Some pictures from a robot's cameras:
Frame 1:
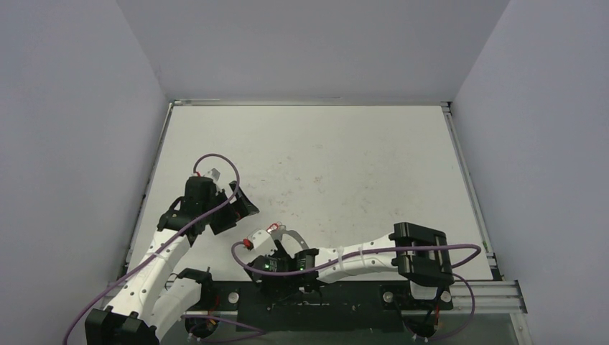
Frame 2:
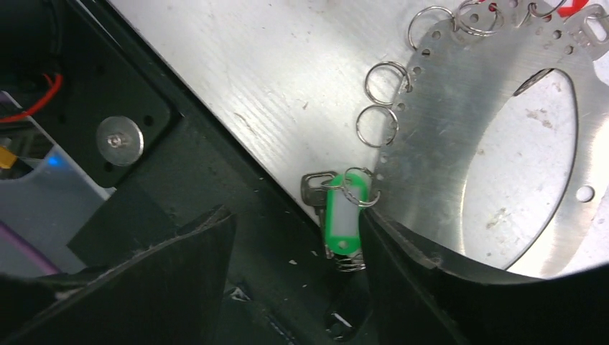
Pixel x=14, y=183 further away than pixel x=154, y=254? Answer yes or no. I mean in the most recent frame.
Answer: yes
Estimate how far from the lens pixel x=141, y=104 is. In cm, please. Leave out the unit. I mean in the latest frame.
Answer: 17.9
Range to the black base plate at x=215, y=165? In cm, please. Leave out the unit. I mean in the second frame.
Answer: 18.8
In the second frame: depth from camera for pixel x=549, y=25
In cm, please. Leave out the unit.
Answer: 15.2
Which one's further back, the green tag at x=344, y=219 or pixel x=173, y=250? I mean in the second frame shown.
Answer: green tag at x=344, y=219
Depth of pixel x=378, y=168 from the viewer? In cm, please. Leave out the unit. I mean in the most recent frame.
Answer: 17.5
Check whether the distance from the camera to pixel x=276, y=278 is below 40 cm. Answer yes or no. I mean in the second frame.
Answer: yes
